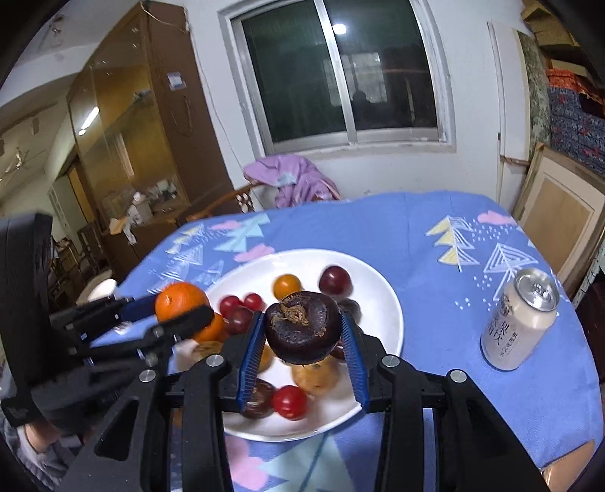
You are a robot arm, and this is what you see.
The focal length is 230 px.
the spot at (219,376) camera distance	72 mm
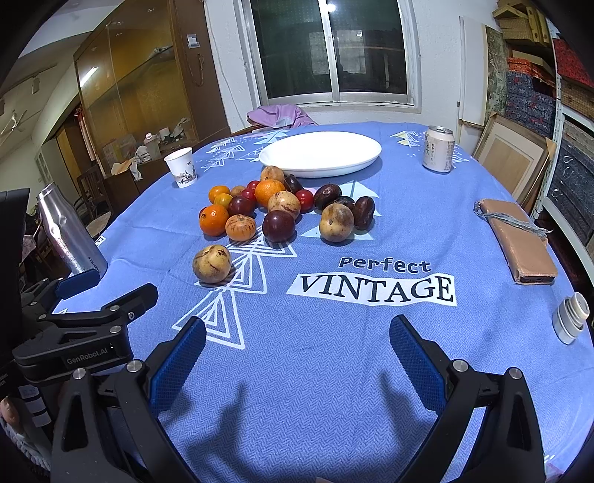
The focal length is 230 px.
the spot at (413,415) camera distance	120 mm
